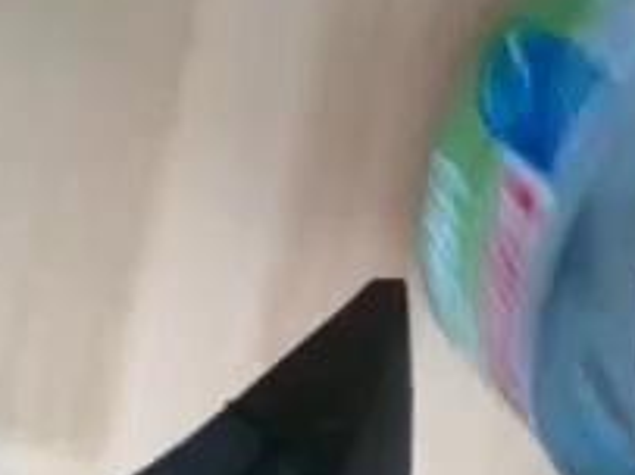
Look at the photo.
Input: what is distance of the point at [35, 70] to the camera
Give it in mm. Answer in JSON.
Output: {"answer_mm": 171}
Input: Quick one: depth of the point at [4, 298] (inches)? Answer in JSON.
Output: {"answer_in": 7}
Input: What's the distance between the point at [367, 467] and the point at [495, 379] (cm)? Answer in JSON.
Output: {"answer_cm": 5}
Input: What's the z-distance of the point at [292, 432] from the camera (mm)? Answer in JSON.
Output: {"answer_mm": 74}
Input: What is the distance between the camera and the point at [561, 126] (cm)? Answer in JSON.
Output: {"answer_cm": 11}
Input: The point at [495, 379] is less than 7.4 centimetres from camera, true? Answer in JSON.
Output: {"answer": false}
